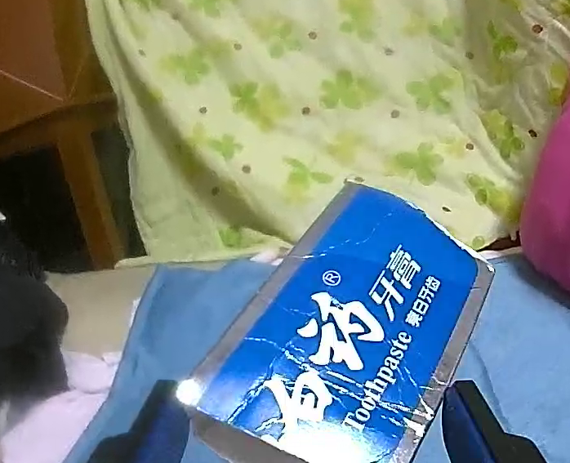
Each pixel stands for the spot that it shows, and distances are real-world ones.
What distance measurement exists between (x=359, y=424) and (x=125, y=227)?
1.14 meters

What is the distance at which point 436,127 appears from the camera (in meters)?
1.05

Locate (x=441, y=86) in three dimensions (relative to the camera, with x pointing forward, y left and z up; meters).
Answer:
(1.046, -0.346, 0.328)

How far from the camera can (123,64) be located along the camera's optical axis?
1098 mm

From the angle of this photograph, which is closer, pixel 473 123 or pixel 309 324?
pixel 309 324

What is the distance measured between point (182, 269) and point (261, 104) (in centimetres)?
43.3

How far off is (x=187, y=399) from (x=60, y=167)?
106.5 centimetres

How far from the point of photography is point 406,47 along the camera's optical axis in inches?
41.13

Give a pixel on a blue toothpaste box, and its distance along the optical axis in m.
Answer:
(340, 338), 0.117 m

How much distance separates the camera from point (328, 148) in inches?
42.66

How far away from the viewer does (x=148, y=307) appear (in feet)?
2.66

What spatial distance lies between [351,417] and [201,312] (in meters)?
0.70

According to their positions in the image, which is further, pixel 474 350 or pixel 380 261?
pixel 474 350

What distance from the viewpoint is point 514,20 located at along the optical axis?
82.1cm

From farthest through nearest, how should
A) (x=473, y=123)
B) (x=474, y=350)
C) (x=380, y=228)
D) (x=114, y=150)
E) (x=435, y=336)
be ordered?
(x=114, y=150)
(x=473, y=123)
(x=474, y=350)
(x=380, y=228)
(x=435, y=336)

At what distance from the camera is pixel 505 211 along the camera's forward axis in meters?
0.97

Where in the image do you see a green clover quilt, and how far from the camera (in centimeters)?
(378, 11), 103.5 centimeters

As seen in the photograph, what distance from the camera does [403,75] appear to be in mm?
1060

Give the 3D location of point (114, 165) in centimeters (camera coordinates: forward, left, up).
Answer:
(115.4, 41.2, 16.2)
